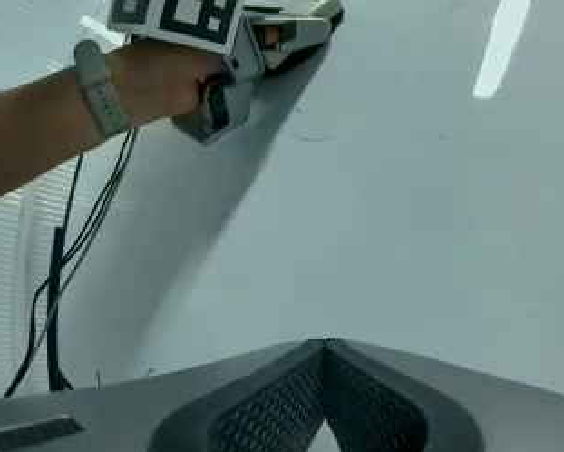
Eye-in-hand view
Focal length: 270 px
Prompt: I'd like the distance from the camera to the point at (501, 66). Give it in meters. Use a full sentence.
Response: The camera is separated from the point at (501, 66) by 0.158 m.

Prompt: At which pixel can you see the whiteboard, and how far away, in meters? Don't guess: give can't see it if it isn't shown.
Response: (537, 211), 0.142 m

